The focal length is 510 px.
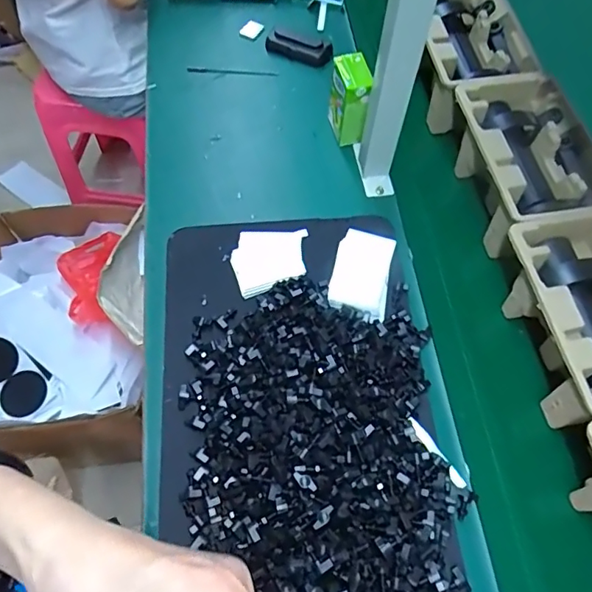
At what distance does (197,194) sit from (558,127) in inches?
19.08

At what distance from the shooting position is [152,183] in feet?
2.401

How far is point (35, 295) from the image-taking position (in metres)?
1.047

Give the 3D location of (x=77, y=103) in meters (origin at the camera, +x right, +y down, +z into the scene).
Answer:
(-0.458, -0.404, 1.072)

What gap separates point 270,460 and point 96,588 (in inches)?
13.53

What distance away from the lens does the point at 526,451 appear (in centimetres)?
62.1

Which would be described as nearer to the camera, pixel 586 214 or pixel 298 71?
pixel 586 214

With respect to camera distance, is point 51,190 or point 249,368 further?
point 51,190

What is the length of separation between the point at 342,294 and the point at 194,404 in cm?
21.1

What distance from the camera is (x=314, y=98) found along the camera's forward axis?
785mm

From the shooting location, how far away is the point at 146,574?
193mm

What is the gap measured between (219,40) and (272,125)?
22.2 cm

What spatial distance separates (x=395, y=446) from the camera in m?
0.532

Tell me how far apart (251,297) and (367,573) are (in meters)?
0.323

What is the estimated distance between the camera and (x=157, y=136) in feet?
2.478

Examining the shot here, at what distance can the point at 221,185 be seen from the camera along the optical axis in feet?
2.362

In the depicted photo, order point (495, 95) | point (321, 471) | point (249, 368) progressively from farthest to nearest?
point (495, 95) > point (249, 368) > point (321, 471)

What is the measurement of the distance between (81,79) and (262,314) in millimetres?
703

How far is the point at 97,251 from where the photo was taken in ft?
3.664

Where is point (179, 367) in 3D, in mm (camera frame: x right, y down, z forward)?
(-135, 82, 593)

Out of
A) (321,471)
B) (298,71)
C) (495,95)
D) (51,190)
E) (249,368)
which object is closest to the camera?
(321,471)

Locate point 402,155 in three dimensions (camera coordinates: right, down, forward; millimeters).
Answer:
(169, -223, 812)

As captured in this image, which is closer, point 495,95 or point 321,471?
point 321,471
